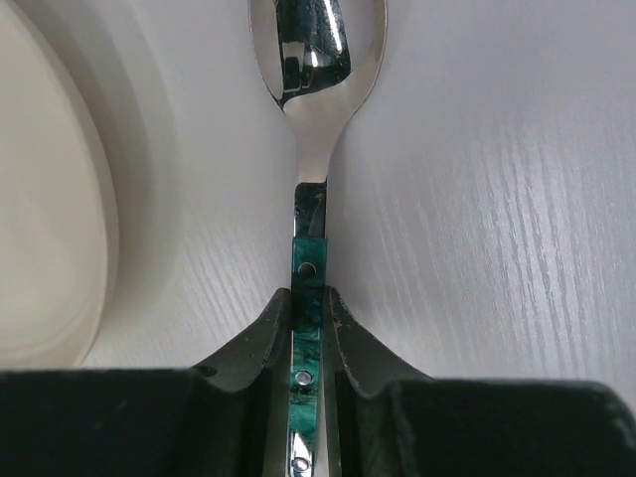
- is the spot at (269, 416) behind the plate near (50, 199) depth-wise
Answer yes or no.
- no
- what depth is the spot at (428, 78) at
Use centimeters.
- The camera is 12.3 cm from the spot at (428, 78).
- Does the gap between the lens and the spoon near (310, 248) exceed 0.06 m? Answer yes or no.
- yes
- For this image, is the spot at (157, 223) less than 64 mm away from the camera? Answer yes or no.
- no
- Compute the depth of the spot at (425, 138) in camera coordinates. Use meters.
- It's roughly 0.128 m from the lens.
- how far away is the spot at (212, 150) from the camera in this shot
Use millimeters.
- It's roughly 143 mm from the lens.
